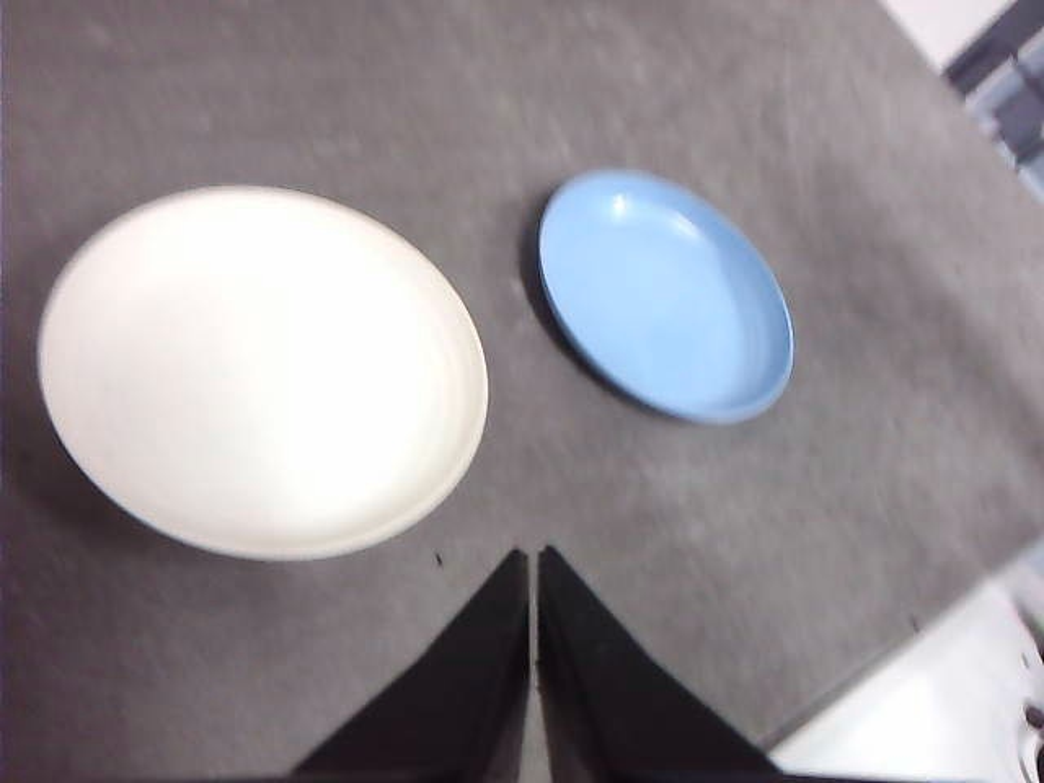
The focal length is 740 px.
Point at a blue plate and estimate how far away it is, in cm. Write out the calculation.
Pixel: (661, 292)
Edges: (558, 190), (771, 403)
Size in pixels = sqrt((771 - 558)^2 + (403 - 190)^2) = 301 px
Actual size: about 20.2 cm
Distance from the camera = focal length * actual size / size in pixels = 740 * 20.2 / 301 = 49.7 cm
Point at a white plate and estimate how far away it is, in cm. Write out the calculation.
Pixel: (263, 367)
Edges: (39, 373), (485, 373)
Size in pixels = 485 - 39 = 446 px
Actual size: about 20.2 cm
Distance from the camera = focal length * actual size / size in pixels = 740 * 20.2 / 446 = 33.5 cm
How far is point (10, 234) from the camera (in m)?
0.351
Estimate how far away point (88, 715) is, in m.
0.276
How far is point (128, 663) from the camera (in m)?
0.290
